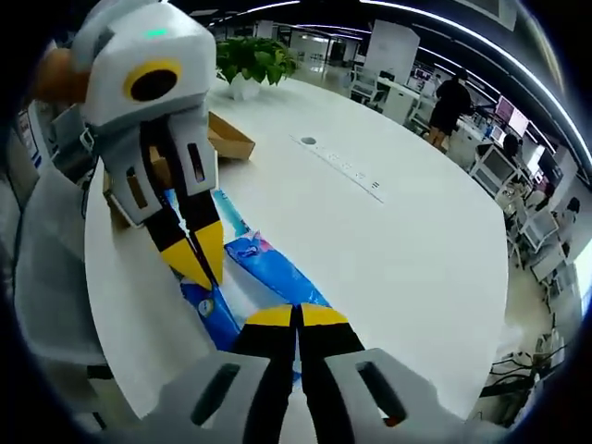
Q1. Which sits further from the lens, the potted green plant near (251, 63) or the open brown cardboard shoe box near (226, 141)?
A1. The potted green plant.

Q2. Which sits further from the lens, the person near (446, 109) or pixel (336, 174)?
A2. The person near (446, 109).

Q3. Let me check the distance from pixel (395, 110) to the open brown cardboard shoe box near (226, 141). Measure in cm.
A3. 298.5 cm.

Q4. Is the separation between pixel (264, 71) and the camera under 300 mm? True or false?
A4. False.

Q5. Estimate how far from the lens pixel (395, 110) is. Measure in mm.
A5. 2334 mm.

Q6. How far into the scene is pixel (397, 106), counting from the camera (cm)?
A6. 227.9 cm.

